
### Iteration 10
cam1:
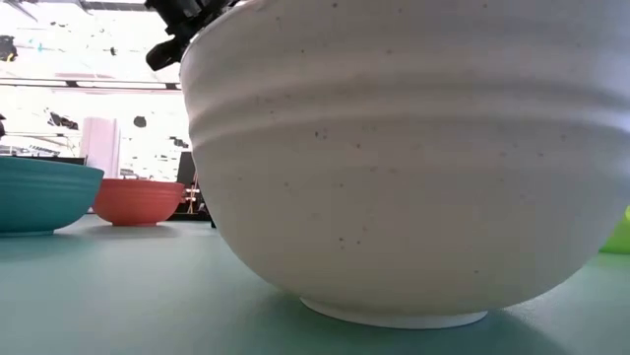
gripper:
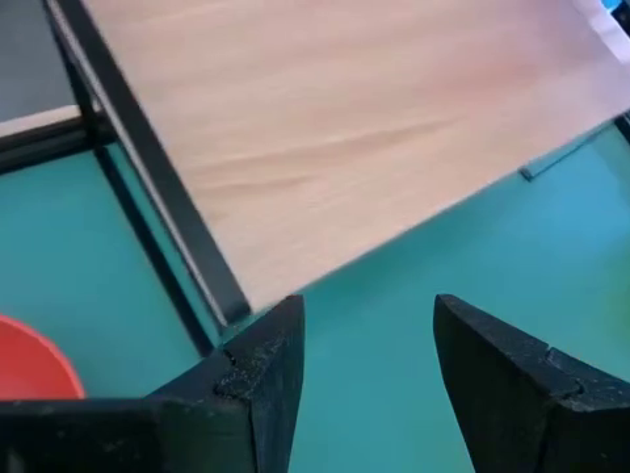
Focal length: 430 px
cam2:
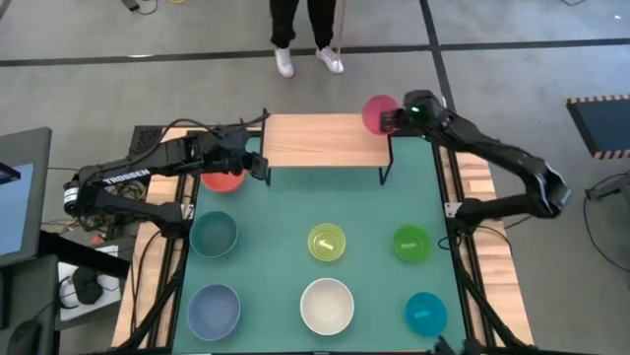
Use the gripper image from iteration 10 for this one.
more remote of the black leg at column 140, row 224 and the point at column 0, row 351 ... The black leg at column 140, row 224
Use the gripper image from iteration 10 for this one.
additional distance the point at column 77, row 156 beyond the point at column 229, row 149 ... 13 centimetres

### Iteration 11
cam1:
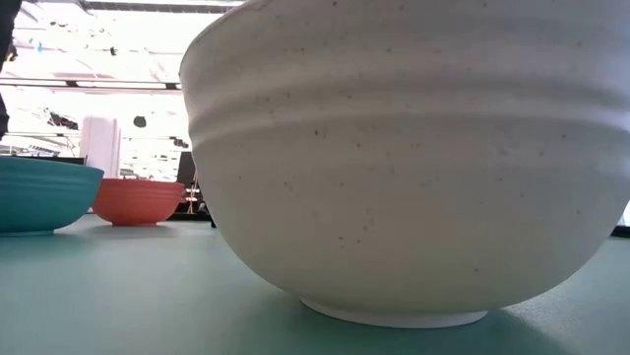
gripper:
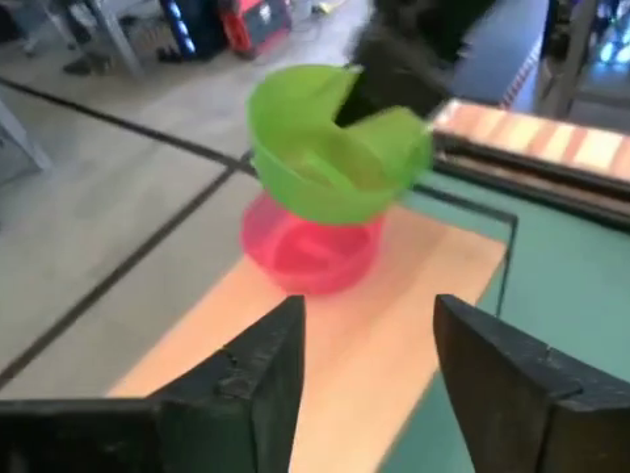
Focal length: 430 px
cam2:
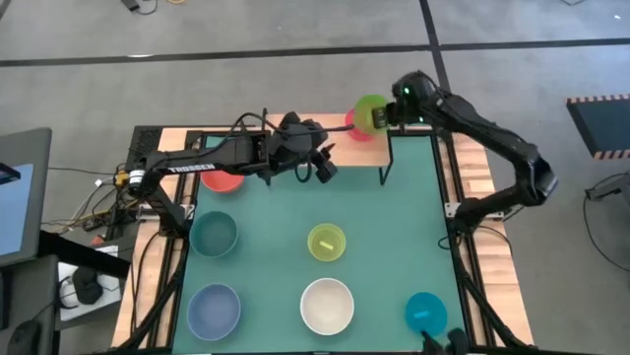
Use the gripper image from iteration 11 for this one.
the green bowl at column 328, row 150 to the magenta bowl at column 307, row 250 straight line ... 8 centimetres
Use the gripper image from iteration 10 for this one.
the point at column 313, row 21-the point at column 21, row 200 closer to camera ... The point at column 313, row 21
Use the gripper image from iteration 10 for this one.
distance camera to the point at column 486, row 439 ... 8 centimetres
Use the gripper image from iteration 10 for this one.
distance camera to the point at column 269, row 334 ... 8 centimetres
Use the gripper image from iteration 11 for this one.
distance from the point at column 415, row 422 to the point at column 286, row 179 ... 28 centimetres
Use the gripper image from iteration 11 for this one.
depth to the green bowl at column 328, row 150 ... 35 centimetres
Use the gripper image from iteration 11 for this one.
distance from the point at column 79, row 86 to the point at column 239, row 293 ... 340 centimetres
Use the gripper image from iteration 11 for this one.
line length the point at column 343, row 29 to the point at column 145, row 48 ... 144 centimetres
